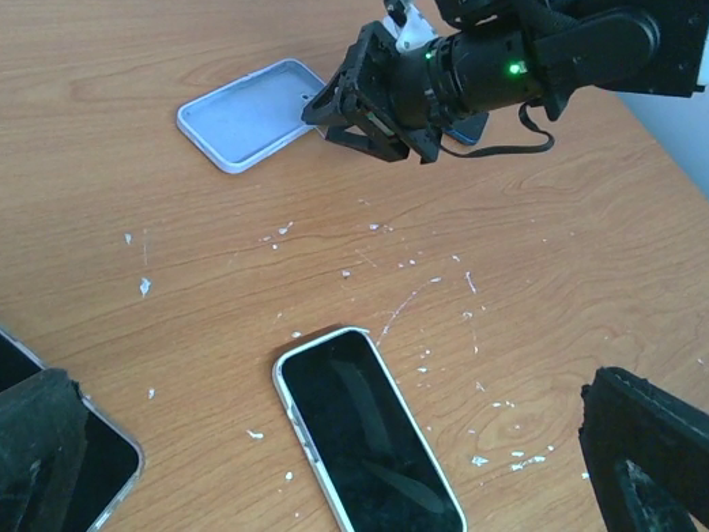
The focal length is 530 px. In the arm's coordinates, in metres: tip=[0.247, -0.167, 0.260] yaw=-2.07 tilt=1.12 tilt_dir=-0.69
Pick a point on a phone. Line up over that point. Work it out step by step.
Phone: pixel (364, 422)
Where the gripper would land: below the image
Gap right in the image ≈ 0.111 m
Gap up in the image ≈ 0.068 m
Image right, in the arm's axes = (cos(yaw), sin(yaw)) = (cos(-2.07), sin(-2.07)) = (-0.479, -0.878)
Image up, in the arm's axes = (-sin(yaw), cos(yaw)) = (0.878, -0.479)
Move = gap right × image right + gap up × image up = 0.111 × (-0.479, -0.878) + 0.068 × (0.878, -0.479) = (0.007, -0.130) m
New position = tip + move = (0.247, -0.167) + (0.007, -0.130) = (0.254, -0.297) m
Length of the move = √(0.007² + (-0.130)²) = 0.130 m
Already lined up (within 0.02 m)? 0.130 ≥ 0.02, so no
